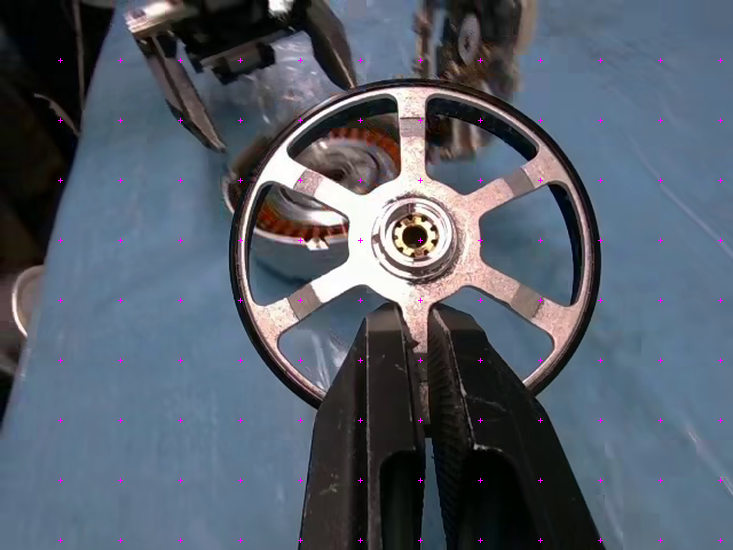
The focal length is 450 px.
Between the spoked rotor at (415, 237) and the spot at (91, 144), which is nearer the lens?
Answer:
the spoked rotor at (415, 237)
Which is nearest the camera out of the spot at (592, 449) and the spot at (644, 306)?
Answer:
the spot at (592, 449)
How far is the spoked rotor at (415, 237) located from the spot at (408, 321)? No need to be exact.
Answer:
about 0.02 m
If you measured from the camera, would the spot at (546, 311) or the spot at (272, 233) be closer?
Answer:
the spot at (546, 311)
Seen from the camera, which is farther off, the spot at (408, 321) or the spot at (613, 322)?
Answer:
the spot at (613, 322)
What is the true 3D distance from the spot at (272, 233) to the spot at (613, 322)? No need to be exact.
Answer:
about 0.14 m
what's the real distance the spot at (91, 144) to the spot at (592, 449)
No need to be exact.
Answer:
about 0.34 m
